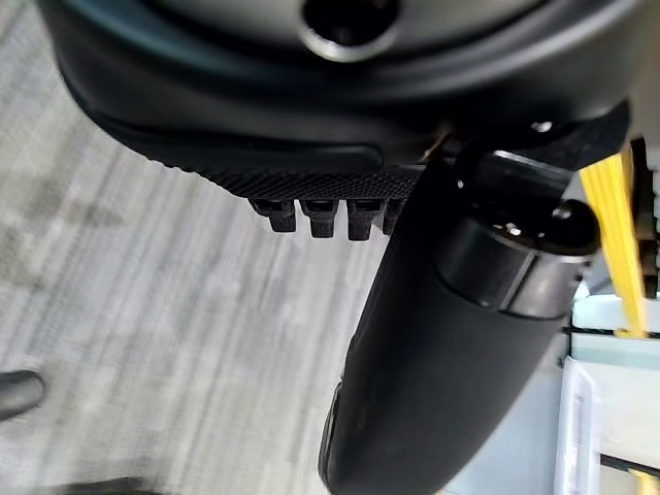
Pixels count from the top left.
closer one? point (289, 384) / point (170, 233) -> Point (170, 233).
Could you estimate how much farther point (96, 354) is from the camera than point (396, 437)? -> Approximately 441 millimeters.
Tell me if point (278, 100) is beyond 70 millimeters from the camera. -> No.
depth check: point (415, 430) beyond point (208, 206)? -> No.
